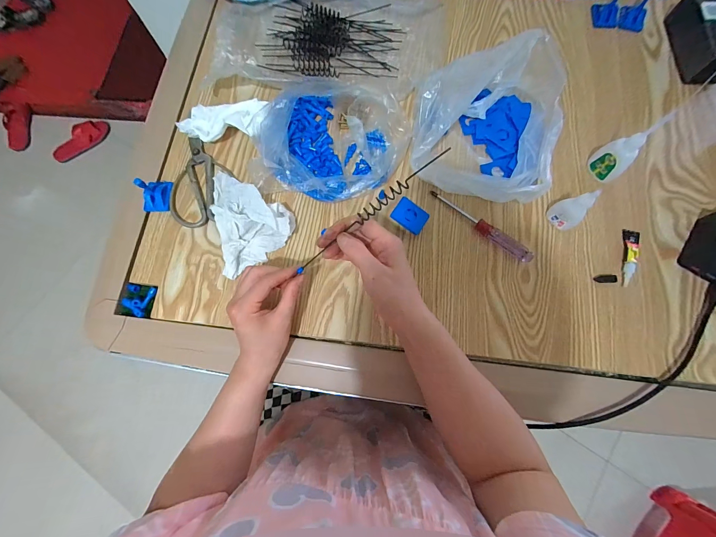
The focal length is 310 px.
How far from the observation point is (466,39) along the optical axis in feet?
1.626

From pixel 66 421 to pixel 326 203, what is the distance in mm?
1530

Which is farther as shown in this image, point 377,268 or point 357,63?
point 357,63

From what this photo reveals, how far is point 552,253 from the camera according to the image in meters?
0.398

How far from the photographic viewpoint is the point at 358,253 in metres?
0.294

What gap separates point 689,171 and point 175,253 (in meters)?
0.711

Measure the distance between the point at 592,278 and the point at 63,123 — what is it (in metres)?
2.730

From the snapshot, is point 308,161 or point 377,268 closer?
point 377,268

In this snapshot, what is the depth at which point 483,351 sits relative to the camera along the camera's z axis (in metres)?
0.371

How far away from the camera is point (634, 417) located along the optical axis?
48.1cm

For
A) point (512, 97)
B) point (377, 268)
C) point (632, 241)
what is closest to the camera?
point (377, 268)

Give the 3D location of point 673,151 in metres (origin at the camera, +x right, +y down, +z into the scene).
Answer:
(0.445, -0.165, 0.436)

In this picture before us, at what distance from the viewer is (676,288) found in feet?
1.253

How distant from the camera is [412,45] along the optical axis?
49.1 centimetres

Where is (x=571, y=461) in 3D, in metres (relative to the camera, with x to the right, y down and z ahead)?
(0.724, 0.654, 1.049)

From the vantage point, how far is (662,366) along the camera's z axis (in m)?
0.359

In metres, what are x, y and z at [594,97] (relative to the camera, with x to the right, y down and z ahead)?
(0.352, -0.255, 0.459)

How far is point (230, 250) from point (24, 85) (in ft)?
7.404

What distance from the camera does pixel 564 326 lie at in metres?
0.376

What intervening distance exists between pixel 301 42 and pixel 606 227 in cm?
52.8

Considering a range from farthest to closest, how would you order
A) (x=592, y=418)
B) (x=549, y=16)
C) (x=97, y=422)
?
(x=97, y=422) → (x=549, y=16) → (x=592, y=418)

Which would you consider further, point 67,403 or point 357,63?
point 67,403

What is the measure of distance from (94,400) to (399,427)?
1.432 m
